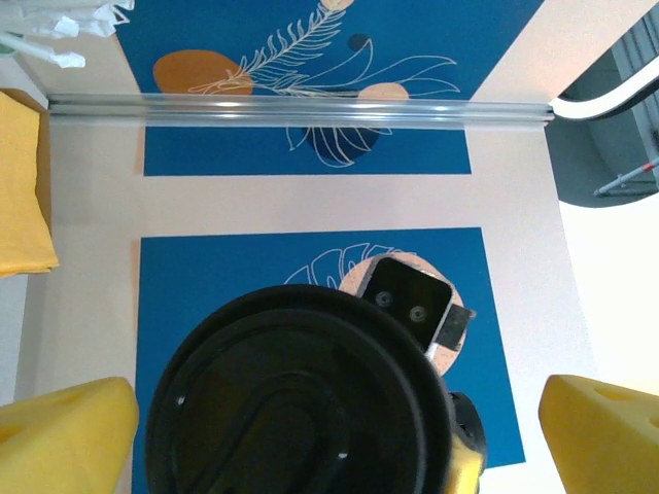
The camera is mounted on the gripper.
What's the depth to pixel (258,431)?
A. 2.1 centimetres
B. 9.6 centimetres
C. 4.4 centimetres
B
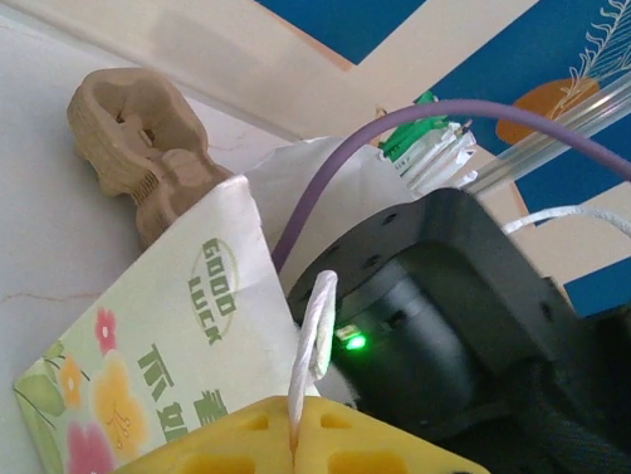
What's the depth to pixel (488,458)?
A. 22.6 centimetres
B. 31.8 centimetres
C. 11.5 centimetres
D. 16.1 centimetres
D
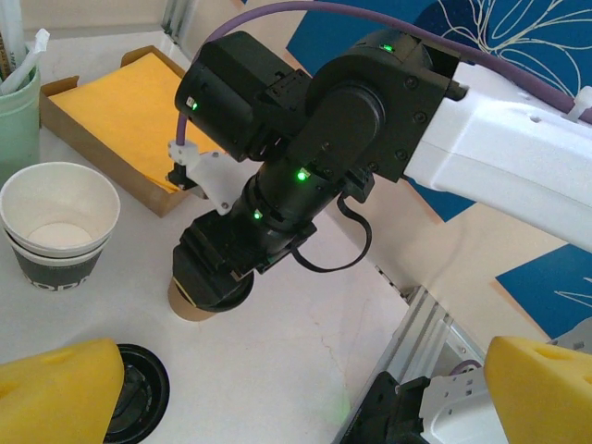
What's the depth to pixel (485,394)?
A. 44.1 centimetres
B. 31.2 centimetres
B
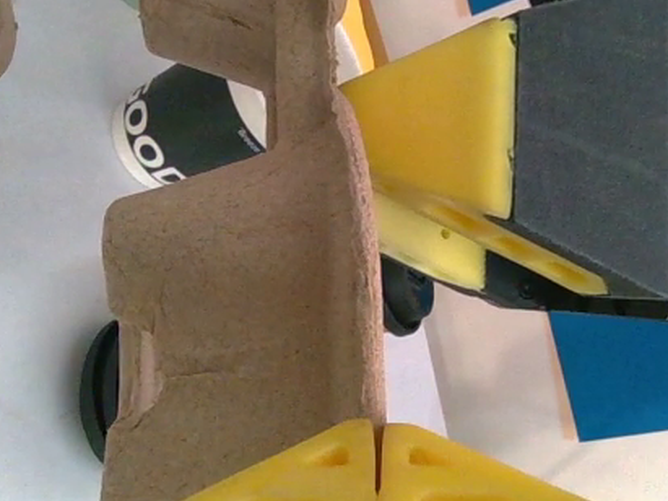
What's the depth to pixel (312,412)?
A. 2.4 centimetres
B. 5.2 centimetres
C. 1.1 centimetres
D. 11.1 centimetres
D
